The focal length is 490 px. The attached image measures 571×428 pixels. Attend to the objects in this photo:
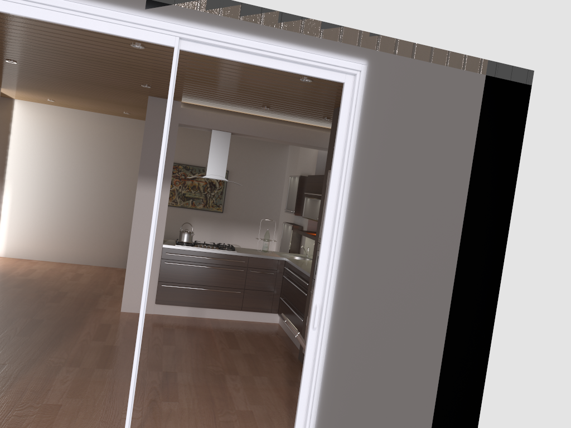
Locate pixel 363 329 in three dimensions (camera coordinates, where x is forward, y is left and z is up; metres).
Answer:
(3.20, -0.50, -0.74)

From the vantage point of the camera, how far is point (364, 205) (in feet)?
10.3

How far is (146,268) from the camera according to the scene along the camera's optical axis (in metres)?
2.88

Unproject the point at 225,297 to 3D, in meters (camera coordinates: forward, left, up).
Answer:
(6.39, 0.78, -1.09)

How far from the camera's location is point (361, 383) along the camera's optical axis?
10.6 feet

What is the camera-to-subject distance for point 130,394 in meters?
2.91

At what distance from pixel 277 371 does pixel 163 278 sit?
210 centimetres

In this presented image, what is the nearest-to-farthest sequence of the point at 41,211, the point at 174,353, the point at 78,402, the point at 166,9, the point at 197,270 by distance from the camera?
the point at 166,9
the point at 78,402
the point at 174,353
the point at 197,270
the point at 41,211

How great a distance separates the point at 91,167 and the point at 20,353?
4.89 m

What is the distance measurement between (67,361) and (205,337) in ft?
5.25

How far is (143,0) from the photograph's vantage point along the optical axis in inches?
108

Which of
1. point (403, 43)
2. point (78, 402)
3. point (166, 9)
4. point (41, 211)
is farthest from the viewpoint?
point (41, 211)

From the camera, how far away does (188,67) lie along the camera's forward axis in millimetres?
4247

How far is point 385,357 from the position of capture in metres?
3.25

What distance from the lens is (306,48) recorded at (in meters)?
2.98

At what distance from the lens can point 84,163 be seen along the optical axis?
8696 mm

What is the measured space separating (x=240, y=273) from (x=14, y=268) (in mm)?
3872

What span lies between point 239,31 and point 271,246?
692 cm

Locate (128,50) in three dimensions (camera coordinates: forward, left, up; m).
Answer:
(3.98, 1.26, 1.31)

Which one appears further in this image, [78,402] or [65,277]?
[65,277]

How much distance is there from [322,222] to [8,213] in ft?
20.0

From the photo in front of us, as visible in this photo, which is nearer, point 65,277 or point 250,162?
point 65,277

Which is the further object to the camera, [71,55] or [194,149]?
[194,149]
